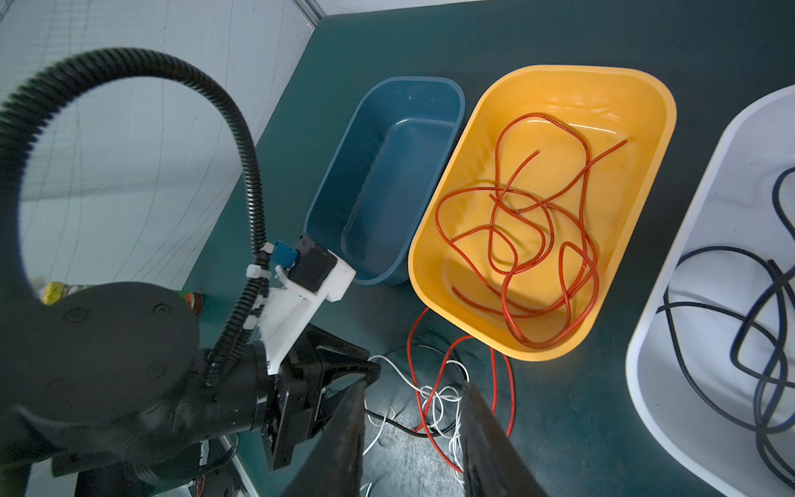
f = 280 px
The white tub at (x=730, y=216) would end up on which side, right or left, if the picture were turned through 180°? Left.
If you were moving the yellow plastic tub at (x=617, y=104) instead, would you move it left or right, as the camera sees it, to put it dead centre? Left.
